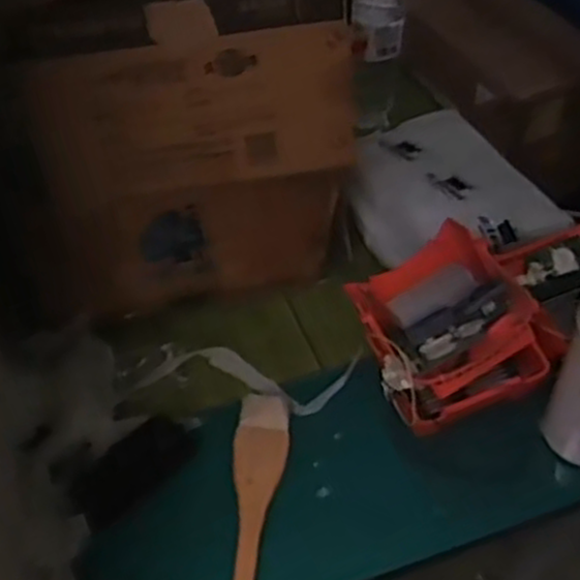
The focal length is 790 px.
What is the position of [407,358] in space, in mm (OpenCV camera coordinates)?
(99, 57, 682)

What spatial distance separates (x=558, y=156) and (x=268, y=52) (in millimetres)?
1078

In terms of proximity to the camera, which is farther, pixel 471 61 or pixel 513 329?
pixel 471 61

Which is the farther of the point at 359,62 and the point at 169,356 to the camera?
the point at 359,62

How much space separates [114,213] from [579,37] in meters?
1.099

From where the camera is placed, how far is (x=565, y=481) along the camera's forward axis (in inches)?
28.87

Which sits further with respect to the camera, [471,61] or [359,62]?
[471,61]

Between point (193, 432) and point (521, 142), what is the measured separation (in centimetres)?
102.8

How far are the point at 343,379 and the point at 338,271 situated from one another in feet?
0.403

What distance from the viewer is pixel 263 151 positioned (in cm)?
64.5

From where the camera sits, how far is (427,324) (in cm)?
71.6

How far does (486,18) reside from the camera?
62.12 inches

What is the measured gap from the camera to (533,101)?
1.464 meters

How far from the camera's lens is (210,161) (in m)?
0.654

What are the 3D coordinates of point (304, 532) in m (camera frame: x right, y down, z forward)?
(0.011, 0.204, 0.687)

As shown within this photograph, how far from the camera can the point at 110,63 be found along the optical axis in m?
0.584

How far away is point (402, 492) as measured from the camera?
710 mm

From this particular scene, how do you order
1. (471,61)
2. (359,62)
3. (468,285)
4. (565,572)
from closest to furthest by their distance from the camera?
(468,285)
(359,62)
(565,572)
(471,61)

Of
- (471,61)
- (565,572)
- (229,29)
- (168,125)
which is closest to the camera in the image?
(229,29)

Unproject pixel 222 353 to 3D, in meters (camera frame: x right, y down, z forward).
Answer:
(-0.065, 0.061, 0.769)

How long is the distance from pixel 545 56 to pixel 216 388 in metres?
1.019

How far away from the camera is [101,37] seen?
563 millimetres

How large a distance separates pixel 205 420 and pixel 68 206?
236 millimetres
